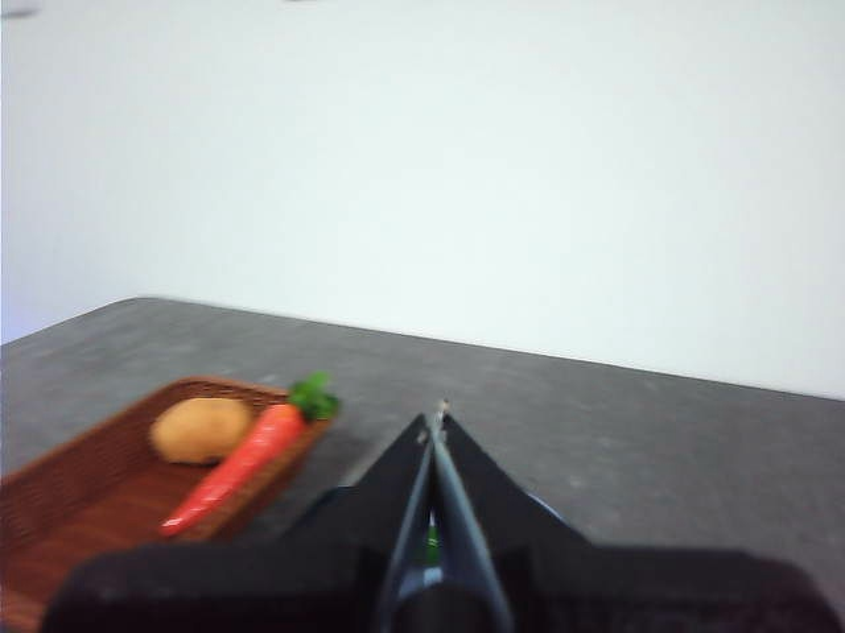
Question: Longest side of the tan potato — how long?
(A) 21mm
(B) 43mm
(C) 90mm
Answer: C

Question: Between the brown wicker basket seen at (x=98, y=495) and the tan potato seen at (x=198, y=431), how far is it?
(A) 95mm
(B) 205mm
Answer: A

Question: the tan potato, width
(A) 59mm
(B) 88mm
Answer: A

